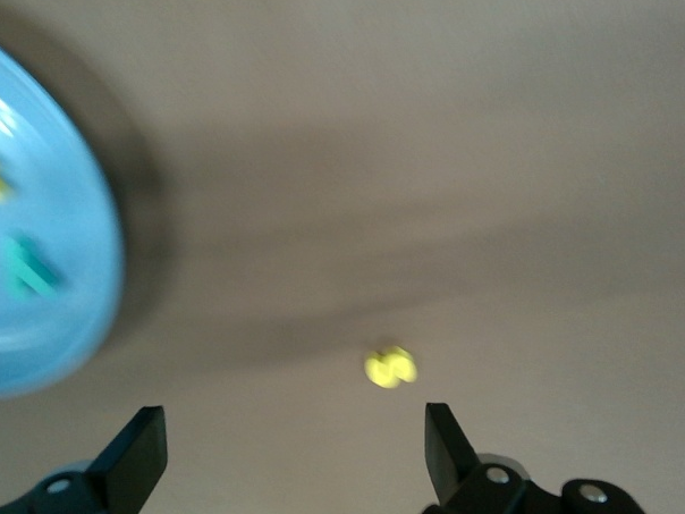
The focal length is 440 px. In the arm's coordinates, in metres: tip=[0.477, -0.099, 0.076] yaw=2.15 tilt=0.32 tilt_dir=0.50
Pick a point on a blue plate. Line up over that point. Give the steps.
Blue plate: at (41, 241)
Going straight down, the gripper lands at: (310, 298)
Offset right in the image: about -0.136 m
Offset up in the image: about 0.039 m
Image right, in the arm's axes = (cos(yaw), sin(yaw)) = (cos(2.15), sin(2.15)) = (-0.547, 0.837)
Image up, in the arm's axes = (-sin(yaw), cos(yaw)) = (-0.837, -0.547)
Move = offset right * image right + offset up * image up = -0.136 * (-0.547, 0.837) + 0.039 * (-0.837, -0.547) = (0.042, -0.135) m
Target = tip + move = (0.477, -0.099) + (0.042, -0.135) = (0.519, -0.234) m
Length of the move = sqrt(0.042^2 + (-0.135)^2) = 0.141 m
Lined up to begin with (within 0.02 m)? 0.141 >= 0.02, so no
